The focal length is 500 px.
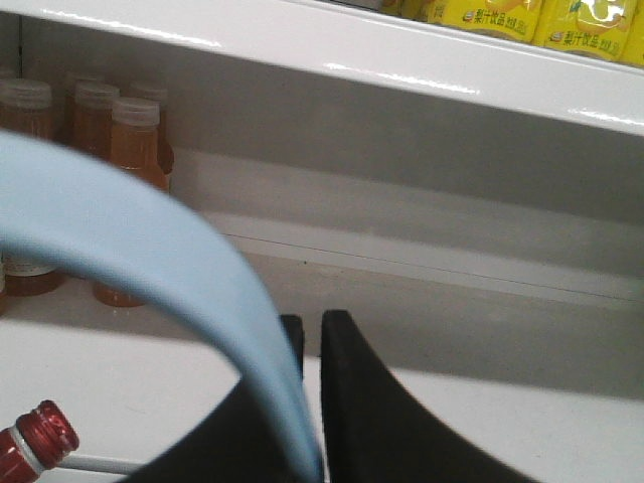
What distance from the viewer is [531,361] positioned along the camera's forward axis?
1.781 ft

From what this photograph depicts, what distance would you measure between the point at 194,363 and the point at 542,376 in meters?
0.36

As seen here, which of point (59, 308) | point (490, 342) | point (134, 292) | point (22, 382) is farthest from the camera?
point (490, 342)

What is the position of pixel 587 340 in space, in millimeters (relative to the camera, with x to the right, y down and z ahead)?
(343, 151, 613)

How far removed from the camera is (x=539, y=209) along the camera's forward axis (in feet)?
2.07

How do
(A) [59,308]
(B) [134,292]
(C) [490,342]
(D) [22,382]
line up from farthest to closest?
(C) [490,342]
(A) [59,308]
(D) [22,382]
(B) [134,292]

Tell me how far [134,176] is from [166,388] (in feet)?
0.61

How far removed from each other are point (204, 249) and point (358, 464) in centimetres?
3.8

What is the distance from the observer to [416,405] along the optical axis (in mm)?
78

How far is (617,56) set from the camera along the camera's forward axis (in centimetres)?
32.7

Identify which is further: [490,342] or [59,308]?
[490,342]

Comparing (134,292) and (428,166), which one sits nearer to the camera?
(134,292)

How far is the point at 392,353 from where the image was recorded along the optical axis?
0.49 m

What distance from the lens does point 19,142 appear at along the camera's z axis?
0.07 m

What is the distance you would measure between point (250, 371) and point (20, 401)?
34.7 cm

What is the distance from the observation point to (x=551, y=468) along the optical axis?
15.90 inches

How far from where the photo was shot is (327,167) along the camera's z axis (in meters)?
0.60

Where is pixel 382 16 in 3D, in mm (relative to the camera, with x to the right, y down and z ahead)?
(37, -99, 245)

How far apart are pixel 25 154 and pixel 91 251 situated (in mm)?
18

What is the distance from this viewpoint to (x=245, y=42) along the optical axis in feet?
0.80

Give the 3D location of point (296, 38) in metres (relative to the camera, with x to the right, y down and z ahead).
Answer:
(-0.006, -0.088, 0.246)

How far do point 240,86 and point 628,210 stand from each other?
50.9cm
